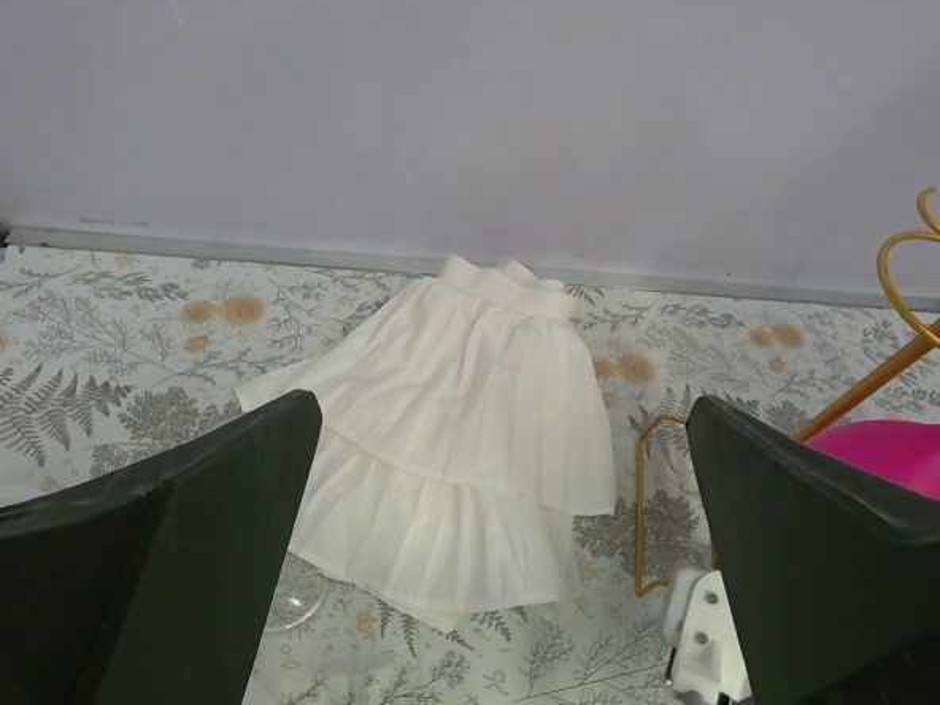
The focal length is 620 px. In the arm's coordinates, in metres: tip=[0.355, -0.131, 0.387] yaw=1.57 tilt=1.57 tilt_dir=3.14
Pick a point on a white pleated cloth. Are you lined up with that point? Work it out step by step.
White pleated cloth: at (464, 450)
Where the gripper would land if lowered straight down: (384, 693)
Gap right in the image ≈ 0.039 m
Gap up in the image ≈ 0.167 m
Image right, in the arm's axes = (cos(yaw), sin(yaw)) = (cos(1.57), sin(1.57)) = (0.001, 1.000)
Image up, in the arm's axes = (-sin(yaw), cos(yaw)) = (-1.000, 0.001)
Move = gap right · image right + gap up · image up = 0.039 · (0.001, 1.000) + 0.167 · (-1.000, 0.001) = (-0.167, 0.039) m
Goal = tip + move = (0.355, -0.131) + (-0.167, 0.039) = (0.188, -0.092) m
Distance to move = √((-0.167)² + 0.039²) = 0.171 m
Lined up (within 0.02 m)? 0.171 ≥ 0.02, so no
